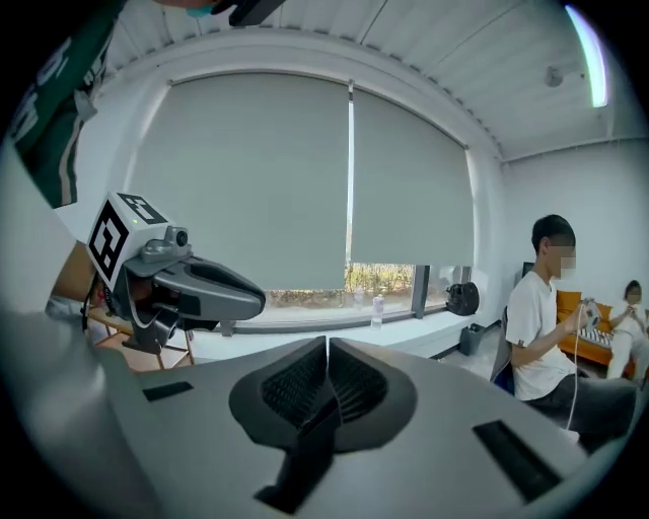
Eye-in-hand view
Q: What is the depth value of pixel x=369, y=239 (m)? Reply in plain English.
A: The camera is separated from pixel x=369, y=239 by 1.173 m.
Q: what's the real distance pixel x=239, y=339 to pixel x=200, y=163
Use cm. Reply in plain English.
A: A straight line from pixel x=239, y=339 to pixel x=200, y=163 would be 131.6 cm long.
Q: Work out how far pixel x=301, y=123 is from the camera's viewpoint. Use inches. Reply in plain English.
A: Pixel x=301, y=123 lies at roughly 38.0 in from the camera.
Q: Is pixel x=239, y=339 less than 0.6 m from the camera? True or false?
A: False.
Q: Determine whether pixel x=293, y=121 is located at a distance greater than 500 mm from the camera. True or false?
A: True.
